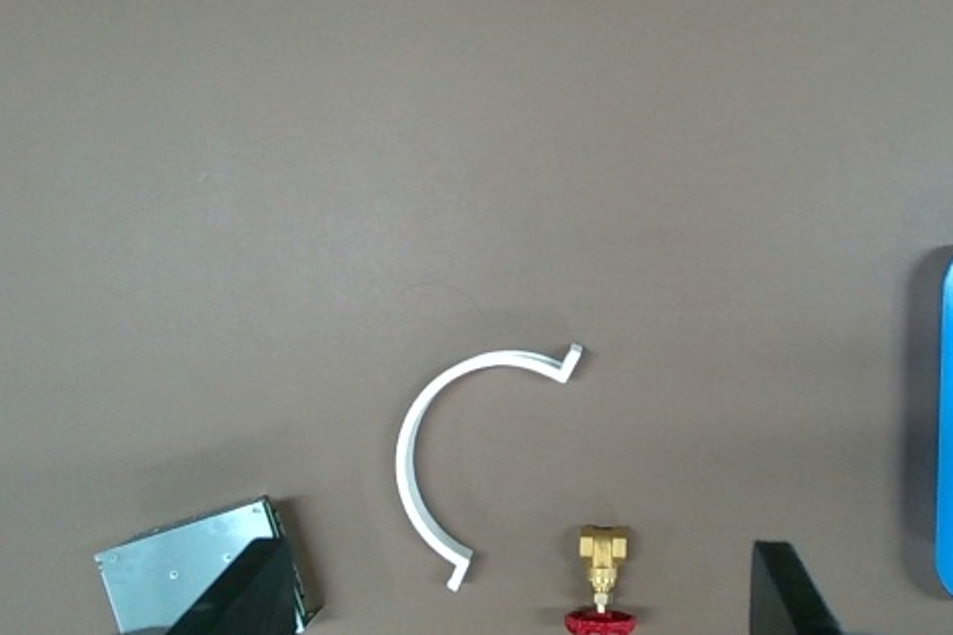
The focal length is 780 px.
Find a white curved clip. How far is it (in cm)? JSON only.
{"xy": [407, 463], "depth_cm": 56.9}
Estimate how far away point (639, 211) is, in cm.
58.2
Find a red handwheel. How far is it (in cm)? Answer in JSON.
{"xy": [601, 623], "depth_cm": 54.9}
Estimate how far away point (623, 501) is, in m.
0.583
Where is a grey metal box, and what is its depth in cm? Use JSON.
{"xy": [187, 555], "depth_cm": 55.2}
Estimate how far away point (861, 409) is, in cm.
57.9
